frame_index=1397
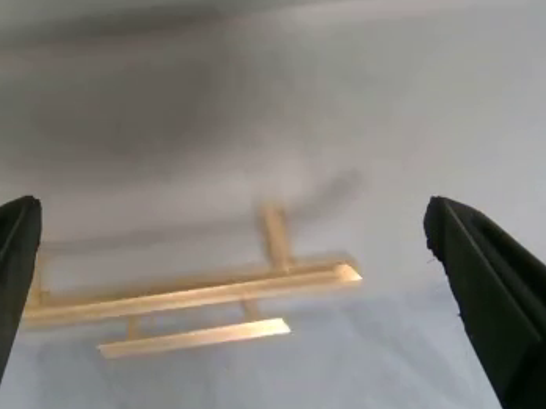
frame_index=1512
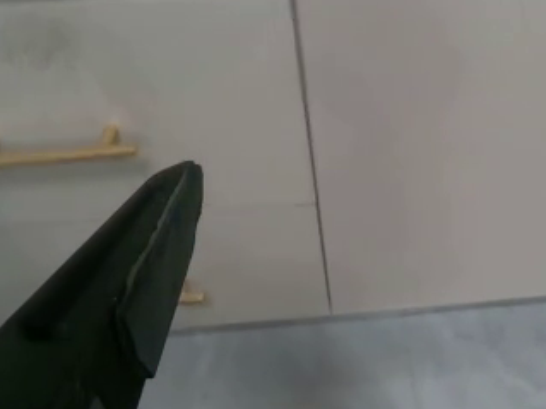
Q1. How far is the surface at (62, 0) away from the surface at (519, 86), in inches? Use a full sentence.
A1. Measured in 3D, the distance from the surface at (62, 0) to the surface at (519, 86) is 14.2 in.

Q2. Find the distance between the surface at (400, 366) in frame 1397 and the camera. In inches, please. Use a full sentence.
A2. The surface at (400, 366) in frame 1397 sits 27.4 in from the camera.

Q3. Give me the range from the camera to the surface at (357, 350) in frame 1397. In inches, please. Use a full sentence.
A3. The z-distance from the camera to the surface at (357, 350) in frame 1397 is 27.5 in.

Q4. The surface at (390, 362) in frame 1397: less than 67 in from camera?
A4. Yes.

